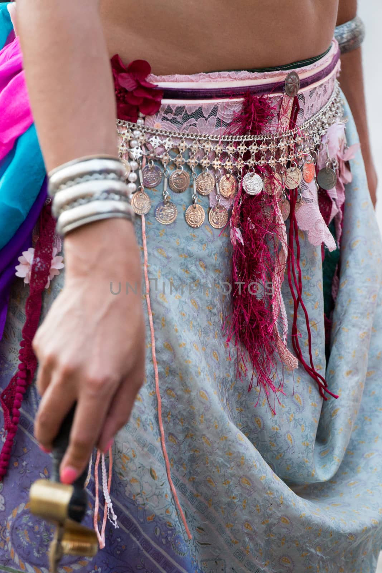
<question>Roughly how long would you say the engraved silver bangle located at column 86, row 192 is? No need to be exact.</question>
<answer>Maybe 2 inches.</answer>
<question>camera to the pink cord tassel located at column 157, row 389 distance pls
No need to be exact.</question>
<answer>Close to 32 inches.</answer>
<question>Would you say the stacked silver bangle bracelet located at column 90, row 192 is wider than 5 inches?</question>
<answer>no</answer>
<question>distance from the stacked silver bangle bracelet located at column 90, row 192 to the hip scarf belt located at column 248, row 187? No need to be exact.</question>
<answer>The distance is about 12 inches.</answer>
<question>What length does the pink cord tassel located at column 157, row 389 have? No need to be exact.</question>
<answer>Around 12 inches long.</answer>
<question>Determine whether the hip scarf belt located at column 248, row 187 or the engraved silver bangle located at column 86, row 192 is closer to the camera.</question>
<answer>Going with the engraved silver bangle.</answer>
